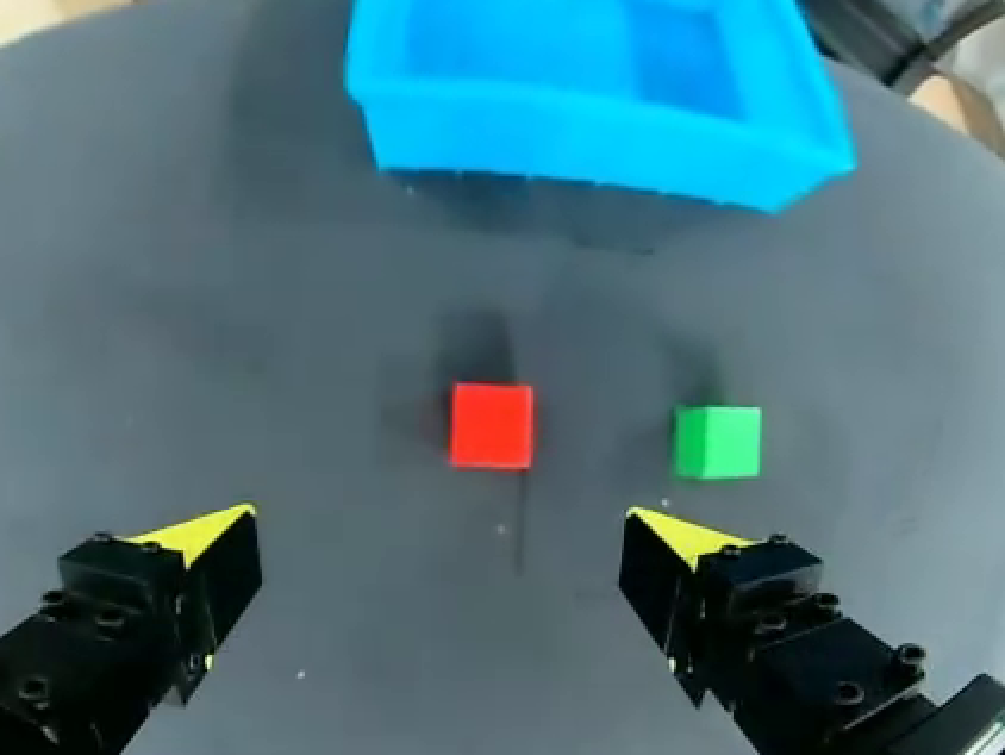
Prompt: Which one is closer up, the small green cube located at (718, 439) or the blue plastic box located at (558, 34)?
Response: The small green cube

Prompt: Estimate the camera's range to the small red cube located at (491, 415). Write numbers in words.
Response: Seven inches

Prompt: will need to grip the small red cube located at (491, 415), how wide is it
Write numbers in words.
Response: One inch

